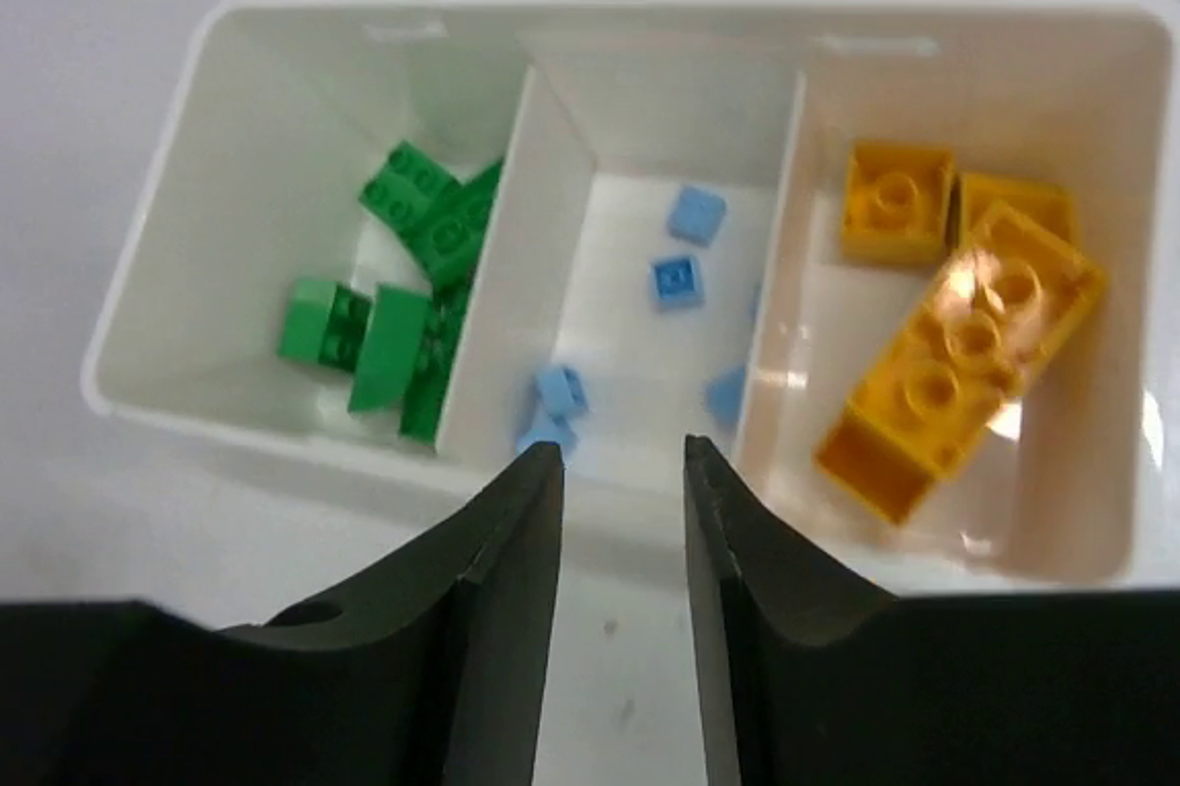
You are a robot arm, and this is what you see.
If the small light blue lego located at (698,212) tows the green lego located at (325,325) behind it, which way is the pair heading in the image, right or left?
right
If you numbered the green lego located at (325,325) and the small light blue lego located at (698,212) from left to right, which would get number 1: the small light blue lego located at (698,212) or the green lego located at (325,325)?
the green lego
